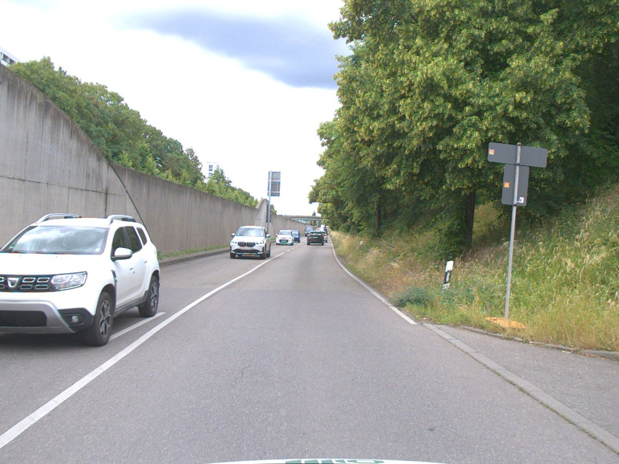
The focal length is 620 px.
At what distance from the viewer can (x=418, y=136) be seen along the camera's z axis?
15.2m

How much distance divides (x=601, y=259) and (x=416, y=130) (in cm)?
521

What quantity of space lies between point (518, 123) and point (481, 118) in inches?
35.4

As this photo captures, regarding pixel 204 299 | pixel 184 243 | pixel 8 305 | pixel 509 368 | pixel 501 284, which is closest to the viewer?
pixel 509 368

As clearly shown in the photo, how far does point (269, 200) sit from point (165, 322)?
211 ft

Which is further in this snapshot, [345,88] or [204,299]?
[345,88]

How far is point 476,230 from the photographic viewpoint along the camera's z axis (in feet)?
75.9

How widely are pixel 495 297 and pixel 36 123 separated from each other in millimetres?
11555

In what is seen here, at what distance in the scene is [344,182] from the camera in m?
31.8

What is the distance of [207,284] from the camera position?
16846 mm

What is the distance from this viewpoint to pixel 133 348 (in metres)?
7.84

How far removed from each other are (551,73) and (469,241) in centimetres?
533

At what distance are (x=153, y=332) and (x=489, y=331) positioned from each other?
519 centimetres

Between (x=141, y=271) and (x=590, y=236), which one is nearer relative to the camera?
(x=141, y=271)

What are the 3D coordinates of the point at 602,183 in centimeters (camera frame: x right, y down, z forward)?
(784, -123, 1679)

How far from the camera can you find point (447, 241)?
18824 millimetres

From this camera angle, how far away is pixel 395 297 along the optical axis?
13.3m

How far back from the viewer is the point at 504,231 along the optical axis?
61.3 ft

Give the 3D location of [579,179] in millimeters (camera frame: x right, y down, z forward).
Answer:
(8713, -1625, 20246)

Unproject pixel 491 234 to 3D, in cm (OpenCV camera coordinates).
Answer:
(577, 6, 1987)

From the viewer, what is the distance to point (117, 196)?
21647mm

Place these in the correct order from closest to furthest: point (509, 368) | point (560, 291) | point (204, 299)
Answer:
point (509, 368) < point (560, 291) < point (204, 299)

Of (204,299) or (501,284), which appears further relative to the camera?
(204,299)
